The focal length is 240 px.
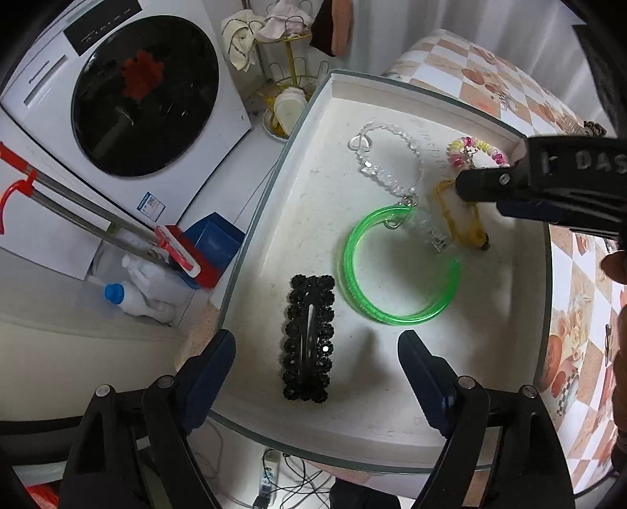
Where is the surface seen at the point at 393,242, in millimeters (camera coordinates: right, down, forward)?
(53, -17, 159)

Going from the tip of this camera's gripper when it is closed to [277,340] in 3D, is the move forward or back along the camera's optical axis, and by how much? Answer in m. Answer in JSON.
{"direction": "forward", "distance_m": 0.021}

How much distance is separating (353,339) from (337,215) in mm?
86

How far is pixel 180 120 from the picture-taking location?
0.559 meters

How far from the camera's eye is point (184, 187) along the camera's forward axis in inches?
29.33

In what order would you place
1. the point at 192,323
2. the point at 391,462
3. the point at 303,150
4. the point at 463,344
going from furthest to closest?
the point at 192,323 → the point at 303,150 → the point at 463,344 → the point at 391,462

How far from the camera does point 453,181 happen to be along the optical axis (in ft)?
0.551

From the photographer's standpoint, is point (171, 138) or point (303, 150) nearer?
point (303, 150)

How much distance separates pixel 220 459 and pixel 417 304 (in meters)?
0.887

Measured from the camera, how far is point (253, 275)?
0.153m

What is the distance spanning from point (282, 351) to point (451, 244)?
0.456 feet

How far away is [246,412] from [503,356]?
0.189 metres

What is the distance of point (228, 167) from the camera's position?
88.6 cm

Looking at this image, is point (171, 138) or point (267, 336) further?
point (171, 138)

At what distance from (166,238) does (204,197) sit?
31.1cm

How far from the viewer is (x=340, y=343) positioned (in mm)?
147

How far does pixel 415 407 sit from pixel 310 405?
71 millimetres

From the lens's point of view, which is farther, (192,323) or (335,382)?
(192,323)

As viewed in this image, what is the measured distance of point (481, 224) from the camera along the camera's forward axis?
0.516ft

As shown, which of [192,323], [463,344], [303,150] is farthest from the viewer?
[192,323]

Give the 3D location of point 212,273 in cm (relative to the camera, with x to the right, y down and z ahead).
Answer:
(-30.4, 1.8, 66.2)

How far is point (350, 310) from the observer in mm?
151

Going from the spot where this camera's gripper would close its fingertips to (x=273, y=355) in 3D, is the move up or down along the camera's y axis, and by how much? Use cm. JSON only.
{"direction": "down", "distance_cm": 2.3}

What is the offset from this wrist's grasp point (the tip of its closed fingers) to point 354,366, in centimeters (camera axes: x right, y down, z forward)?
(2.4, 2.8, 1.2)

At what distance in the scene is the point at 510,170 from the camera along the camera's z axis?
0.266ft

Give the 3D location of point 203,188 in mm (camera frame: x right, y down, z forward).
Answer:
(-456, -321, 865)

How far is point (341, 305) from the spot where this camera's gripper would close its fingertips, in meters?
0.029
